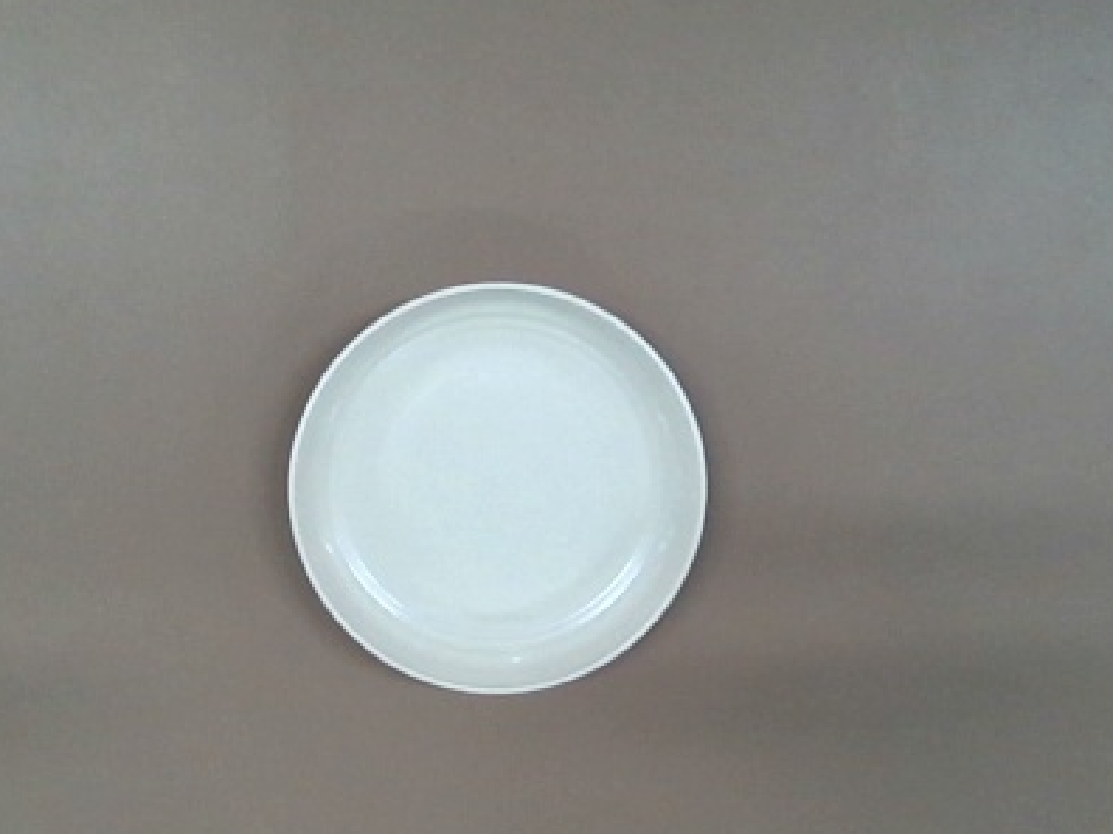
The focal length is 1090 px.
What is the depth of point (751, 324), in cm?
52.6
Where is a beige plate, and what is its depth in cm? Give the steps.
Pixel: (496, 487)
Edge pixels: (288, 490), (706, 490)
Apparent span = 706 - 288 = 418 px
Real span ≈ 19.9 cm
Distance from the camera = focal length * real span / apparent span = 1090 * 19.9 / 418 = 51.9 cm
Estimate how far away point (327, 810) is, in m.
0.572
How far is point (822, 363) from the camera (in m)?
0.531
